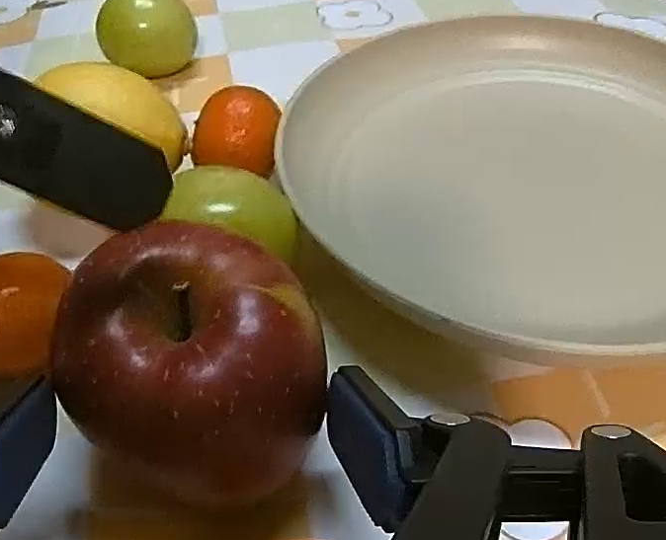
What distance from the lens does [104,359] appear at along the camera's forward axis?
130 millimetres

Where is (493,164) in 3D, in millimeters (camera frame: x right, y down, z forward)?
(61, -38, 269)

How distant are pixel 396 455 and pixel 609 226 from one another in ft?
0.54

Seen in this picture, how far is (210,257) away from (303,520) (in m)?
0.07

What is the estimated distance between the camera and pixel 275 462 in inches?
5.43

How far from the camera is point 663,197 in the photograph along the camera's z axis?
0.821 ft

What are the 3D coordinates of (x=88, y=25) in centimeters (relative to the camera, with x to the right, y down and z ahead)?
(-14.1, -14.4, 39.9)

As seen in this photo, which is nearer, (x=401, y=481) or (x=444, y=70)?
(x=401, y=481)

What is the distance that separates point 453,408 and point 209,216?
0.282 feet

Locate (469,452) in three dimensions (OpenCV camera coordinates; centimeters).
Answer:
(1.9, 2.4, 9.6)

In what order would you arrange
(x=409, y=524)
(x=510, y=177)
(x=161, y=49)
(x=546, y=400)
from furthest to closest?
1. (x=161, y=49)
2. (x=510, y=177)
3. (x=546, y=400)
4. (x=409, y=524)

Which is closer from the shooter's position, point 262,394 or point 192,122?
point 262,394

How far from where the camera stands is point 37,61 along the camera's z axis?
14.50 inches

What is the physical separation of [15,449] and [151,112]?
6.27 inches

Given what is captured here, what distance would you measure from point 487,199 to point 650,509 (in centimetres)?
18.1

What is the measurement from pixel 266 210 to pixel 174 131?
6.2 cm

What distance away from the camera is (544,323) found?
8.41 inches

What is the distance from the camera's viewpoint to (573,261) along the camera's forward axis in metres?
0.23

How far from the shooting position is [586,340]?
0.21 metres

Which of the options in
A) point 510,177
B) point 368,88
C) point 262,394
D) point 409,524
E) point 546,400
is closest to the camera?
point 409,524

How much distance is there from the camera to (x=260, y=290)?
0.14 m

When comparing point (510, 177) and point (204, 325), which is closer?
point (204, 325)

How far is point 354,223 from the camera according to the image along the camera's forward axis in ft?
0.81
